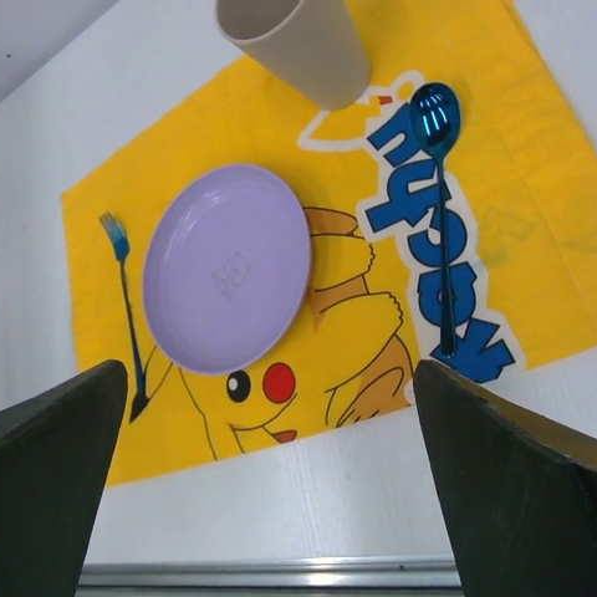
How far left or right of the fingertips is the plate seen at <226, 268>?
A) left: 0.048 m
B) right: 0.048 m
A
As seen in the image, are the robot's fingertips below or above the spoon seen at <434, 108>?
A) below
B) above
A
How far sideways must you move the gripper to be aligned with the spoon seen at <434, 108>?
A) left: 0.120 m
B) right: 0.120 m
B
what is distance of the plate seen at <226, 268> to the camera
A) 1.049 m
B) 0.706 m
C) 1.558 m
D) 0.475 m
D
